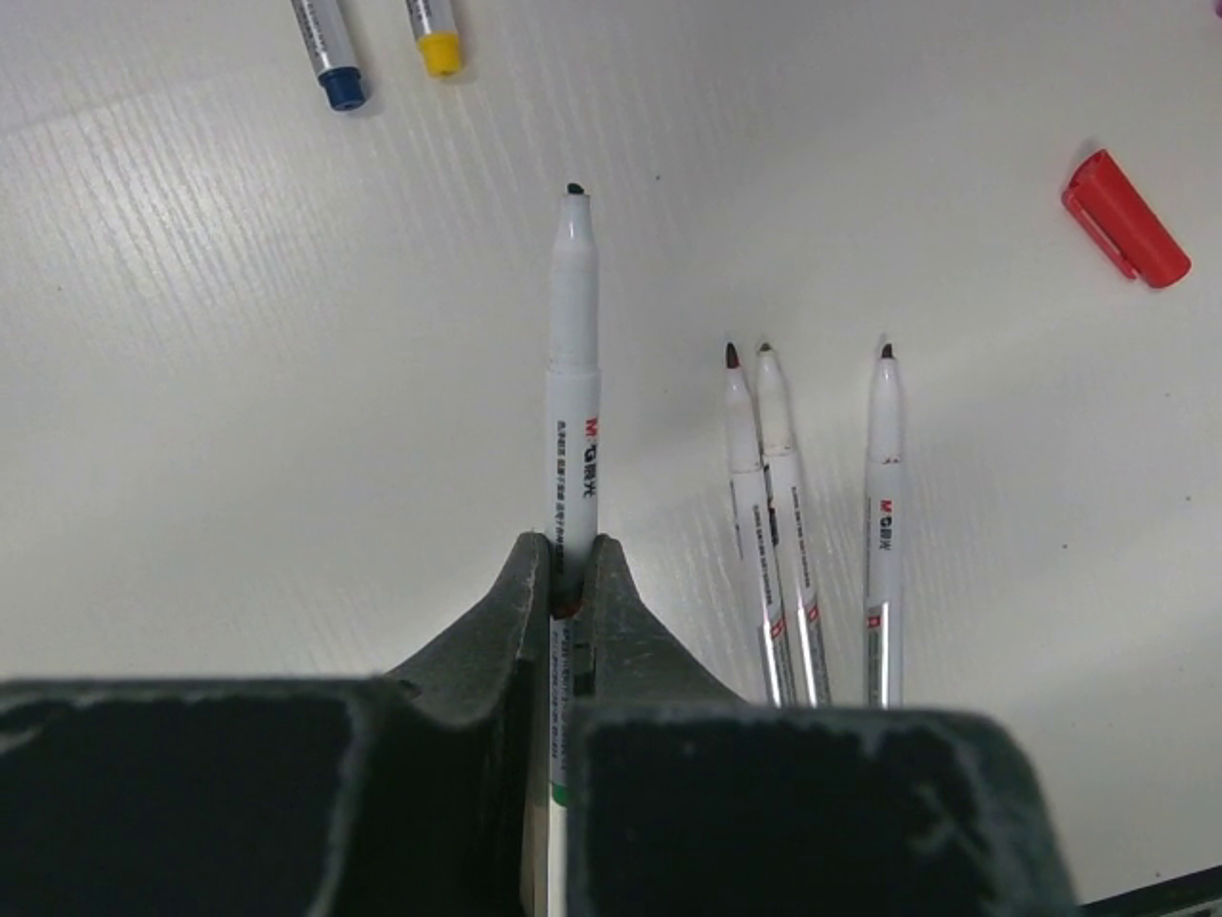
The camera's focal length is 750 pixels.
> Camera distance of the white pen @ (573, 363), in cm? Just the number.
13.1
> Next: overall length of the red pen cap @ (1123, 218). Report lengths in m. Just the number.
0.043
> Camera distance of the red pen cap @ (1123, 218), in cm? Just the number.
20.0
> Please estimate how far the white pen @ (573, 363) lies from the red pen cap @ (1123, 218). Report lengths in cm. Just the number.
16.8
